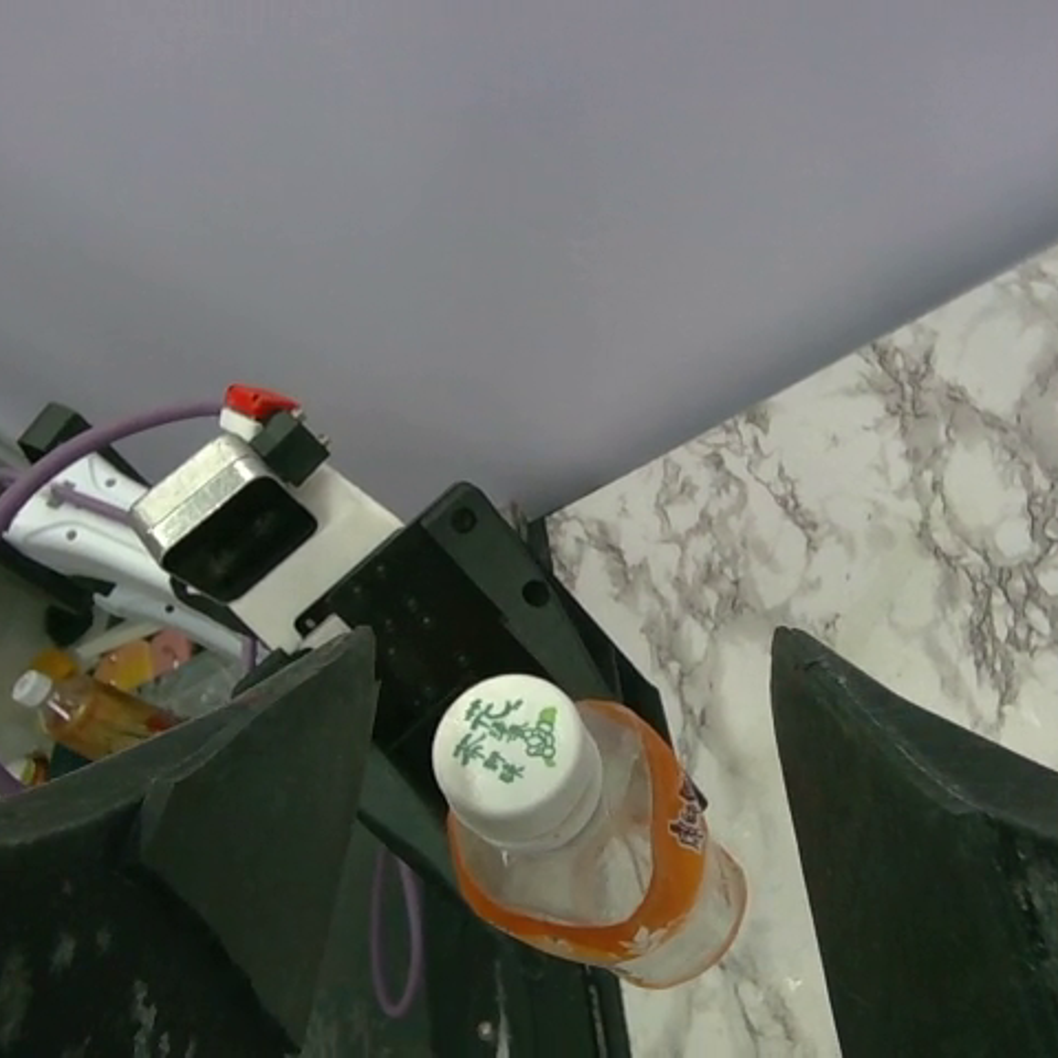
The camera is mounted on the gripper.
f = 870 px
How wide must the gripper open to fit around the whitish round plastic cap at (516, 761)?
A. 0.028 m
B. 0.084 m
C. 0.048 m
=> A
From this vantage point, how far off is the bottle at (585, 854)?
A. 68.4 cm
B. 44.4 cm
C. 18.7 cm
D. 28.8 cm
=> C
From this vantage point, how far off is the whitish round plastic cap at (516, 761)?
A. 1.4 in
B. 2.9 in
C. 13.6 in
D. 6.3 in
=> D
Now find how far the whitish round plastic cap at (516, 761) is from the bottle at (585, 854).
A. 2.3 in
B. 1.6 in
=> B
